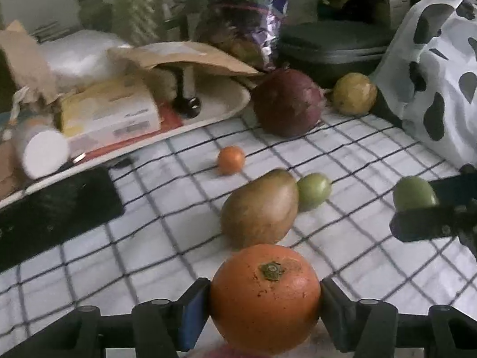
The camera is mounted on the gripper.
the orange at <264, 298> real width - 4.7cm
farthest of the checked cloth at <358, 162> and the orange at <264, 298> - The checked cloth
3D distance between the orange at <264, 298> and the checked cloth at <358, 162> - 25.7cm
